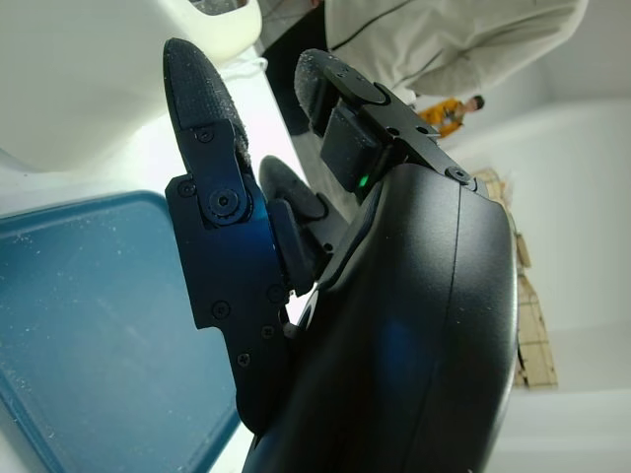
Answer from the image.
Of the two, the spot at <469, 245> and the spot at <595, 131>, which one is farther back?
spot at <595, 131>

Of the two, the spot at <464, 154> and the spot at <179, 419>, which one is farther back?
spot at <464, 154>

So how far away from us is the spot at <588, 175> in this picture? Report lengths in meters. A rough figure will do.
2.5

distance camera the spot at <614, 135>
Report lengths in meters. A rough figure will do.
2.3

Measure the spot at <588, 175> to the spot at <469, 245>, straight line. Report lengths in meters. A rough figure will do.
3.4

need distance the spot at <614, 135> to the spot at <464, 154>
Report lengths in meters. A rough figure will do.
1.1

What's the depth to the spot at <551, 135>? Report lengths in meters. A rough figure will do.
2.5

